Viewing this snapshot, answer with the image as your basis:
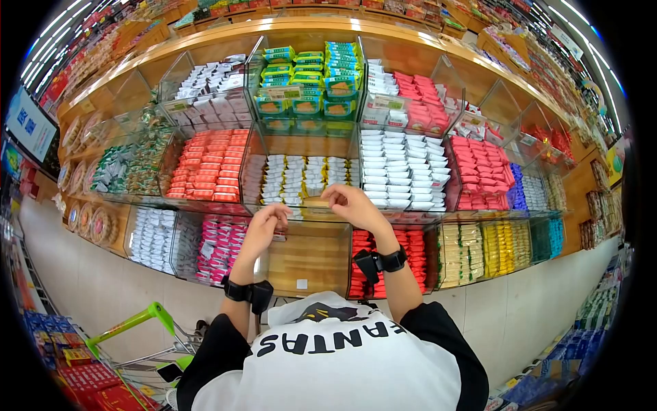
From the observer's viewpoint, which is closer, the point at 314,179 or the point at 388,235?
the point at 388,235

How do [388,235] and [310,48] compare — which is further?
[310,48]

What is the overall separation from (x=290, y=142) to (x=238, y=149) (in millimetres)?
233

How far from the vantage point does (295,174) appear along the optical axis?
69.8 cm

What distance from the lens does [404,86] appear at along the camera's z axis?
0.577 m

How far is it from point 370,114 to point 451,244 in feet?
1.678

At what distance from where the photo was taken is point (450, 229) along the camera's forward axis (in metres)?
0.638

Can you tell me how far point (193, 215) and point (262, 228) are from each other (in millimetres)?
526

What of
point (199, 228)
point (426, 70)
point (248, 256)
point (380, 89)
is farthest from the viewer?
point (199, 228)

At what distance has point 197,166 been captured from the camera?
1.737ft

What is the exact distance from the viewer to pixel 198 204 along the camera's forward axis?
1.832ft

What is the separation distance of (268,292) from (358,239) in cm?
39.2

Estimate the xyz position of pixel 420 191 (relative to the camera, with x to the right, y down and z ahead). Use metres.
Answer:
(0.269, -0.010, 0.507)

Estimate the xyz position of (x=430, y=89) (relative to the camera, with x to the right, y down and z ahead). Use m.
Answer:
(0.375, -0.352, 0.566)

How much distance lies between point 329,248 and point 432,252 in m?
0.402

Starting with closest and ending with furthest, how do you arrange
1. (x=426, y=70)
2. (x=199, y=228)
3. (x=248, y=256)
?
(x=248, y=256) → (x=426, y=70) → (x=199, y=228)

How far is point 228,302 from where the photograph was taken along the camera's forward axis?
0.334 metres

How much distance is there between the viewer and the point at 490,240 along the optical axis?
65.2cm

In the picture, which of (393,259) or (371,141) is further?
(371,141)

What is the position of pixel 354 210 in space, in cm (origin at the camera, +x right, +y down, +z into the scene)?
(6.2, 2.6, 36.1)

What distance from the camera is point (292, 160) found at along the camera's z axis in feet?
2.354

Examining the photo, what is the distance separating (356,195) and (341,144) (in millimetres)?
413

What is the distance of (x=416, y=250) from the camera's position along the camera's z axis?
2.135 feet
